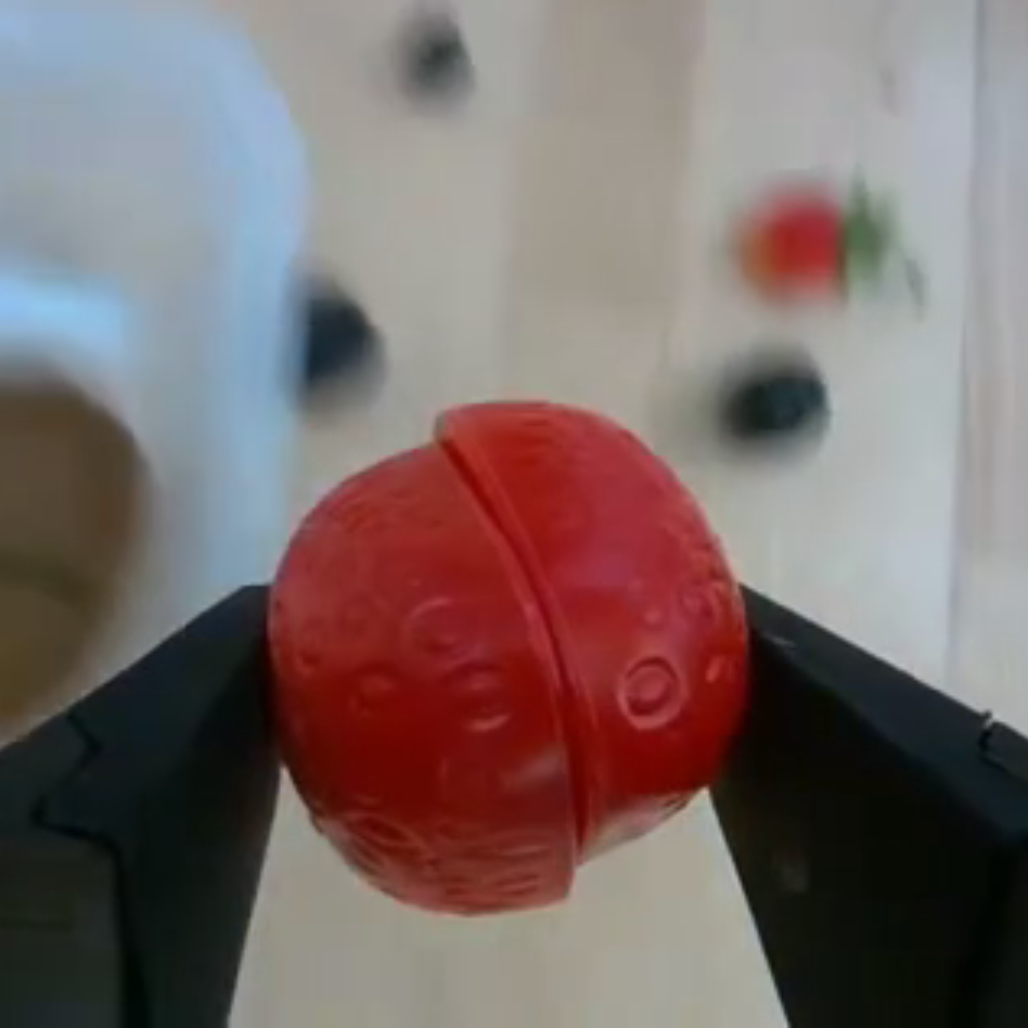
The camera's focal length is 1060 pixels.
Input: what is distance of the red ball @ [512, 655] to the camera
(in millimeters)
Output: 80 millimeters.
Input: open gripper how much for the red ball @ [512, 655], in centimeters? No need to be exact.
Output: 4 centimeters.
